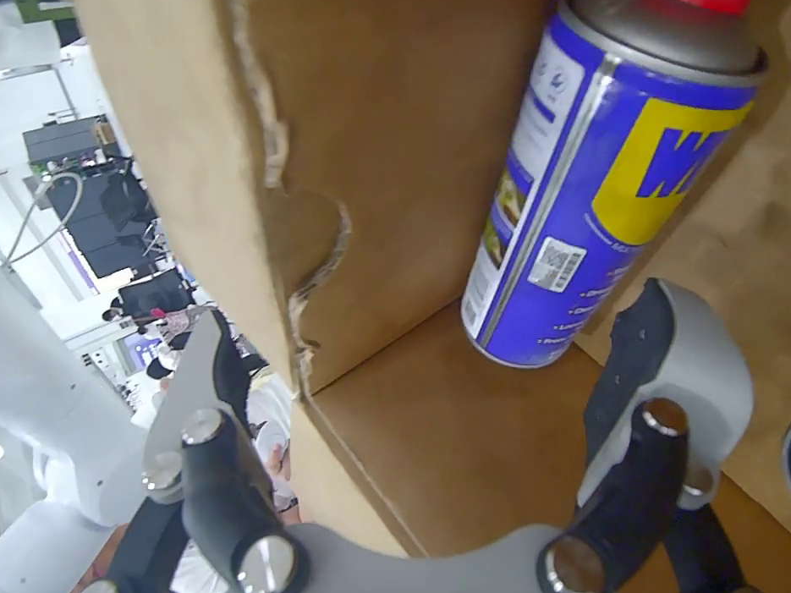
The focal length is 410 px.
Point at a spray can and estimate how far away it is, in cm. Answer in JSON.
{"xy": [645, 68], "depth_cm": 9.5}
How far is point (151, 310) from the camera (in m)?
3.760
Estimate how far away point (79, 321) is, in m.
4.191
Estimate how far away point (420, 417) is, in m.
0.214
